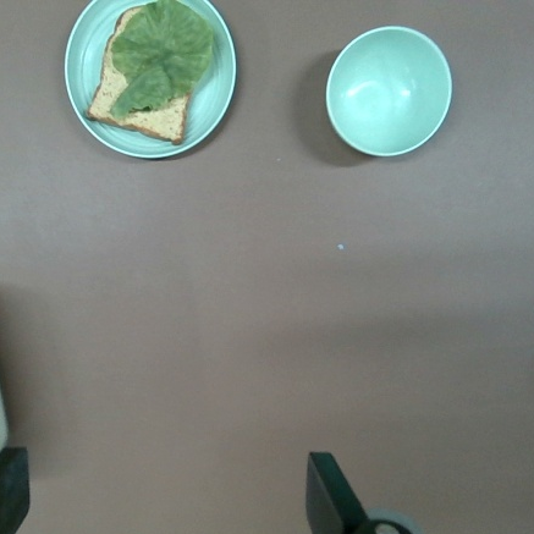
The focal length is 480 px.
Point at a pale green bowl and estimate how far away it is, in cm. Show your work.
Location: (387, 94)
Edge pixels: (389, 27), (389, 155)
Size in pixels = 155 - 27 = 128 px
True size ≈ 13.5 cm
Distance from the camera = focal length · true size / size in pixels = 480 · 13.5 / 128 = 50.6 cm
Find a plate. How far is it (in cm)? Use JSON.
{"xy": [94, 25], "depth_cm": 55.0}
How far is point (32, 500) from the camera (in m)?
0.66
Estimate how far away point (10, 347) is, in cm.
62.7
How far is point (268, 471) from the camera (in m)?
0.64
